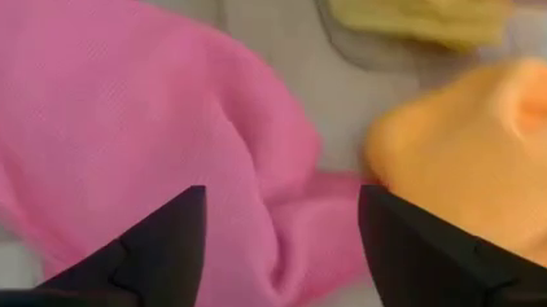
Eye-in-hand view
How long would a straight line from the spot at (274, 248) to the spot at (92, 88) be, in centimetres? 9.6 centimetres
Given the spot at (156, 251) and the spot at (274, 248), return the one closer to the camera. The spot at (156, 251)
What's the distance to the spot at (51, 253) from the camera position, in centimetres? 15.3 centimetres
